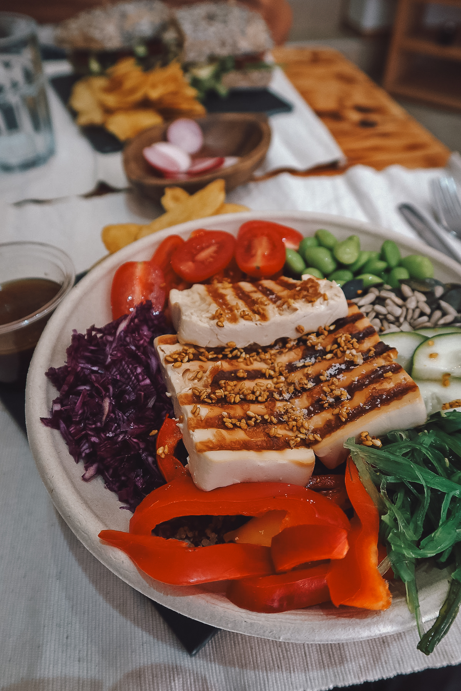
1. What is the distance between the camera and the nacho chip at (189,208)?
A: 14.2 cm B: 29.7 cm C: 62.4 cm
B
2. what's the real distance the shredded red cabbage at (114,403) to the wooden bowl at (216,143)
A: 23.8 cm B: 5.1 cm C: 14.3 cm D: 8.5 cm
A
3. How far away does the sliced cherry tomato at (203,255) sit from the point where this was shot?
A: 49.2 cm B: 25.6 cm
B
4. Tell me how far it is between the sliced cherry tomato at (203,255) and the nacho chip at (189,208).
A: 5.4 cm B: 2.5 cm C: 11.8 cm
A
5. I'd like to know the distance between the radish slice at (167,157) and the point at (126,23).
A: 10.4 cm B: 18.1 cm
B
6. Could you tell me how far apart the point at (114,500) and the point at (27,100) really are?
A: 51.8 cm B: 89.0 cm C: 30.2 cm
C
7. depth from camera for the radish slice at (167,157)
A: 13.9 cm B: 34.5 cm C: 8.9 cm D: 21.9 cm
B
8. How do the shredded red cabbage and the wooden bowl compare, which is closer to the camera?
A: the wooden bowl B: the shredded red cabbage
B
